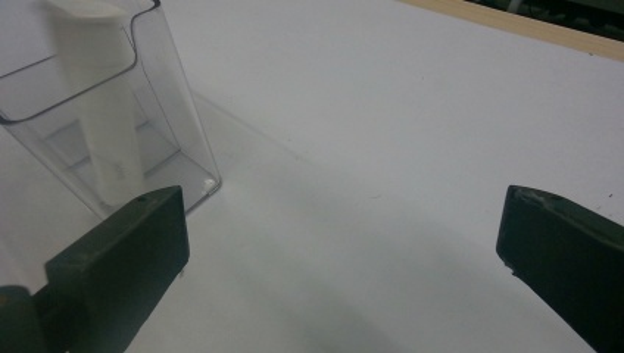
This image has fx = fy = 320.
The depth of the holder at (174, 116) is 226 mm.
The camera depth at the surface at (392, 147) is 202 mm.
In this image, the depth of the surface at (40, 90) is roughly 192 mm.
